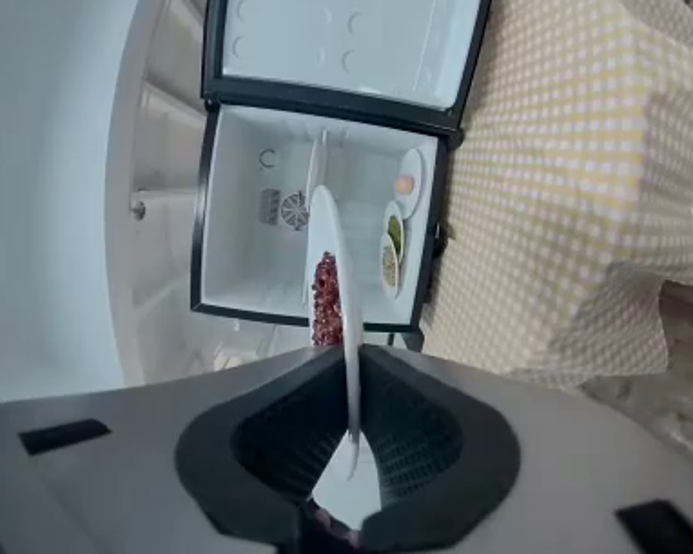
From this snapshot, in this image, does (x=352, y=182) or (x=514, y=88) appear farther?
(x=352, y=182)

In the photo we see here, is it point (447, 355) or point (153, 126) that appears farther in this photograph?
point (153, 126)

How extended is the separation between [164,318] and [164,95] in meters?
3.331

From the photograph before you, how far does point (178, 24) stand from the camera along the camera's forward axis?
2.470 meters

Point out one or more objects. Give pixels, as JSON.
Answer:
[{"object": "plate", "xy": [331, 286]}]

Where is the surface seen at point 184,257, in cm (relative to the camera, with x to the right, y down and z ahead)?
(-271.8, -24.7, 425.8)

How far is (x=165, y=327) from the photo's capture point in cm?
399.5

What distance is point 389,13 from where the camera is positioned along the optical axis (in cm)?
29.1

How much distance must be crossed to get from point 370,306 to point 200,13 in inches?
185.96

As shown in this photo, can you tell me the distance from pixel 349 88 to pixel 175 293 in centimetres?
469.0

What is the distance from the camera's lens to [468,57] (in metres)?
0.312

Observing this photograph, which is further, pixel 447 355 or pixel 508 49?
pixel 447 355

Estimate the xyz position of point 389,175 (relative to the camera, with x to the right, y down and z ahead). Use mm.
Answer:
(111, -260, 666)

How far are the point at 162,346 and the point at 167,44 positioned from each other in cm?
443.2

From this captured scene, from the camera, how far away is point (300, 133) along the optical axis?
536 millimetres

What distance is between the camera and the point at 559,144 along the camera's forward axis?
0.236 m

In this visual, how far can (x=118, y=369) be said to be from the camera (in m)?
1.449

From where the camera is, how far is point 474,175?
42.3 cm
